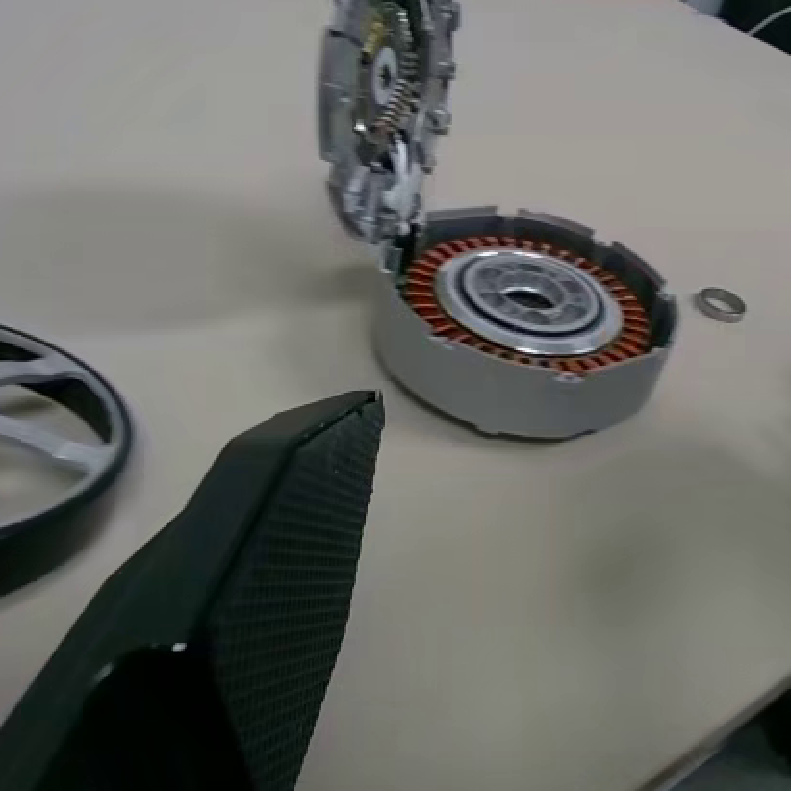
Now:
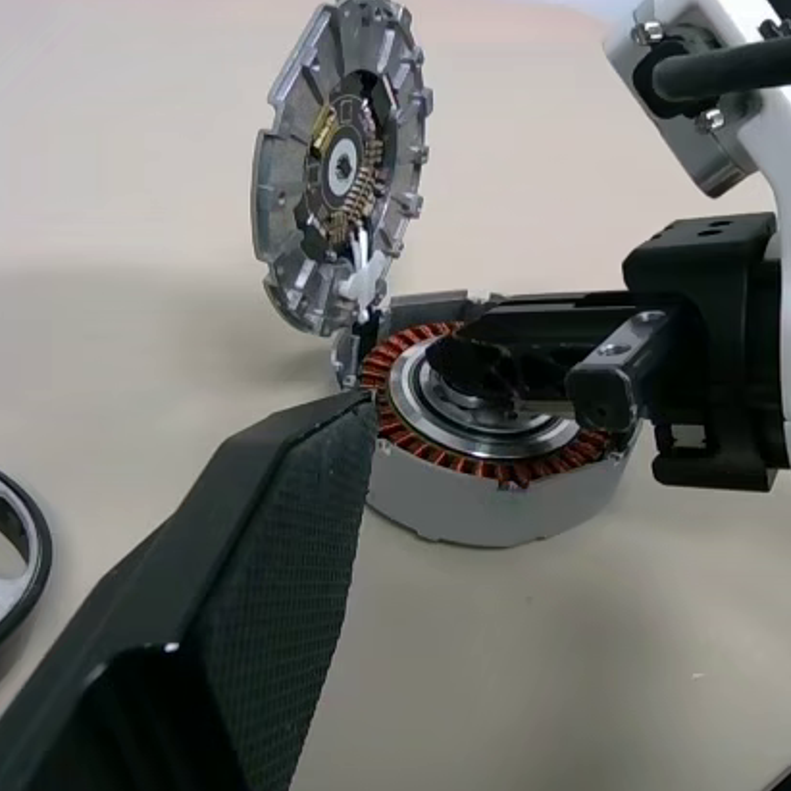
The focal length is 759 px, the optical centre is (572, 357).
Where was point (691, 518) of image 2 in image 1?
[727, 425]
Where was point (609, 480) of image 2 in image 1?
[649, 382]
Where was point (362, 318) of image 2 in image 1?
[403, 230]
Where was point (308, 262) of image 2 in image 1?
[361, 168]
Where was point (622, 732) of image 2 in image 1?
[669, 603]
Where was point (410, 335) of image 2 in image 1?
[455, 249]
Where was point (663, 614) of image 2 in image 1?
[703, 506]
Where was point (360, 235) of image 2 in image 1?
[399, 147]
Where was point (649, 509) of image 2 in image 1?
[686, 415]
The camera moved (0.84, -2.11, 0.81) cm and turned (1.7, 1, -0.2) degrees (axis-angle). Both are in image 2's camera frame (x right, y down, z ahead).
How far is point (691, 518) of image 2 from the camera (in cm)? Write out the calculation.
Same point in image 1: (727, 425)
Lens distortion: small
Corrected for the turn = (727, 425) rotated by (-1.7, -1, 0.2) degrees = (713, 448)
Parallax in y = 448 − 518 = -70 px
Pixels from centre = 448 − 357 = 91 px
Depth = (focal length × move down − pixels from centre × move ahead) ÷ parallax = (759 × (-2.11) − 91 × 0.81) ÷ (-70) = (-1601.49 − 73.71) ÷ (-70) = -1675.2 ÷ (-70) = 23.9 cm
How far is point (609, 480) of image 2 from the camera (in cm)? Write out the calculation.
Same point in image 1: (649, 382)
Lens distortion: small
Corrected for the turn = (649, 382) rotated by (-1.7, -1, 0.2) degrees = (636, 405)
Parallax in y = 405 − 480 = -75 px
Pixels from centre = 405 − 357 = 48 px
Depth = (focal length × move down − pixels from centre × move ahead) ÷ parallax = (759 × (-2.11) − 48 × 0.81) ÷ (-75) = (-1601.49 − 38.88) ÷ (-75) = -1640.37 ÷ (-75) = 21.9 cm
